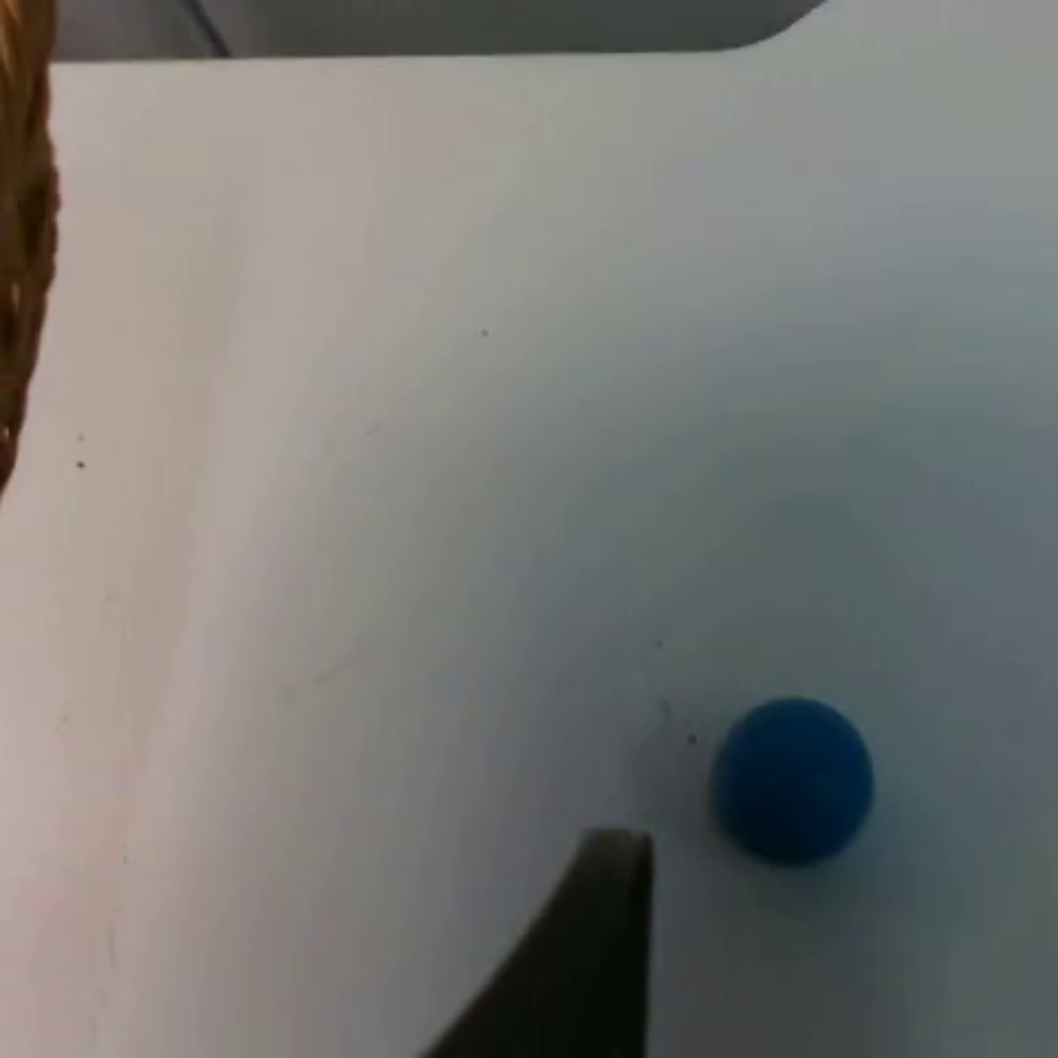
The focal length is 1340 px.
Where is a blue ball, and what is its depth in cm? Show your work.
Pixel: (790, 783)
Opposite edges: (792, 699), (792, 865)
Size in pixels = 865 - 699 = 166 px
Real size ≈ 4.5 cm
Depth = focal length × real size / size in pixels = 1340 × 4.5 / 166 = 36.3 cm
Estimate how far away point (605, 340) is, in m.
0.43
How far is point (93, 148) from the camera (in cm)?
48.0
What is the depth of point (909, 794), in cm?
36.1
